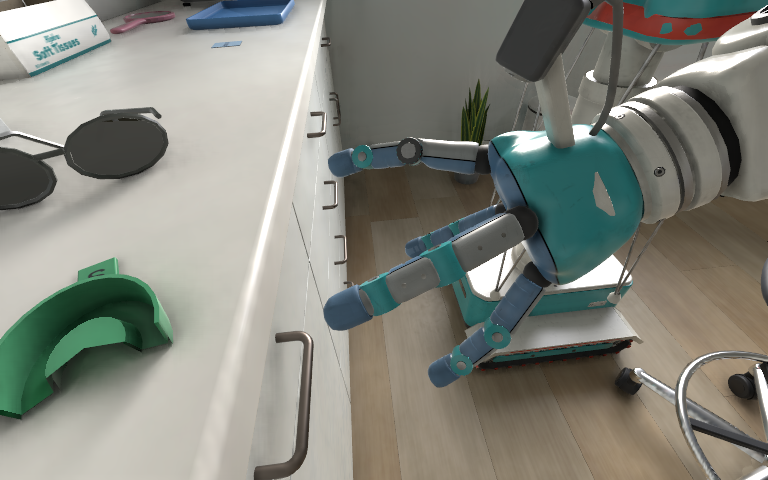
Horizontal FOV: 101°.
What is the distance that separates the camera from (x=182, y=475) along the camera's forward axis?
0.347 feet

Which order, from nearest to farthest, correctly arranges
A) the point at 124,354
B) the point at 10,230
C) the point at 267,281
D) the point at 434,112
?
1. the point at 124,354
2. the point at 267,281
3. the point at 10,230
4. the point at 434,112

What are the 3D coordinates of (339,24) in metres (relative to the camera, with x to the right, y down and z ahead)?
(-0.193, -0.934, 1.385)

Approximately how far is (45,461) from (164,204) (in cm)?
15.2

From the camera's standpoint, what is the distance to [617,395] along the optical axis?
2.964ft

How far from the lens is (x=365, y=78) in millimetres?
1544

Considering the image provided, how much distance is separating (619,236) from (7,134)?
40.9 centimetres

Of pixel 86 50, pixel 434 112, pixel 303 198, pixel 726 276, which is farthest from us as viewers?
pixel 434 112

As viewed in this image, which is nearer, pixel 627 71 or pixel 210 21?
pixel 627 71

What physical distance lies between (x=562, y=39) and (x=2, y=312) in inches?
10.62

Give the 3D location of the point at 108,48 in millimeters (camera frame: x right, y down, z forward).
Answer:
(-504, -350, 584)

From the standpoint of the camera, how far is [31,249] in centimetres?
19.0

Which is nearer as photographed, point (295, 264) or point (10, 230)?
point (10, 230)

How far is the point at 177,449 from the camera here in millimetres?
111

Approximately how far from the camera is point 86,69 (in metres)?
0.484

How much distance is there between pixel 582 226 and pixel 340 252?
881mm

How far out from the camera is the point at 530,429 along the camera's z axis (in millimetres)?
850

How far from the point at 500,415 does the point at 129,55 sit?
1142mm

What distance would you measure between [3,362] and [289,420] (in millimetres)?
208

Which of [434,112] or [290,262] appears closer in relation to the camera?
[290,262]

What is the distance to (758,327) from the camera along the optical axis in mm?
1038

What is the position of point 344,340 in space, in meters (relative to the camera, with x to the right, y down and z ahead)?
(-0.104, 0.264, 0.839)

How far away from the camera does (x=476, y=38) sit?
1479 mm
